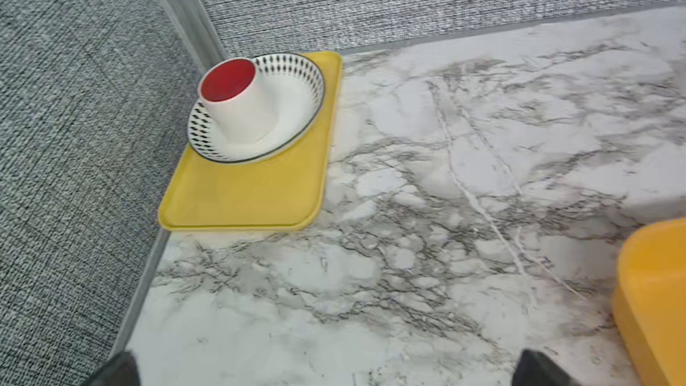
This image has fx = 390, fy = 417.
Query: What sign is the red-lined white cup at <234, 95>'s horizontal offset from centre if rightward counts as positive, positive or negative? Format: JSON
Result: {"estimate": "negative"}
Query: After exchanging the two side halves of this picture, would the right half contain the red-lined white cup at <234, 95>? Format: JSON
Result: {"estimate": "yes"}
